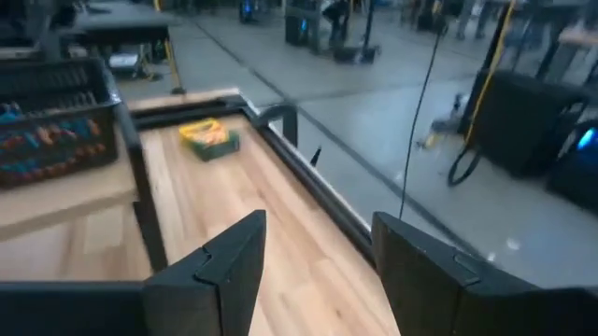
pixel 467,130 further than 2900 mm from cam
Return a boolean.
false

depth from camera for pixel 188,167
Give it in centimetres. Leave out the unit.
50.4

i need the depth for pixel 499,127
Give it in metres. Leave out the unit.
1.940

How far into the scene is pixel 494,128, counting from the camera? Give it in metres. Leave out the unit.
1.967

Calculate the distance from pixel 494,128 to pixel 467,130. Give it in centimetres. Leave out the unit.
24.3

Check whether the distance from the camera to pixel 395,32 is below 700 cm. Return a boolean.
true

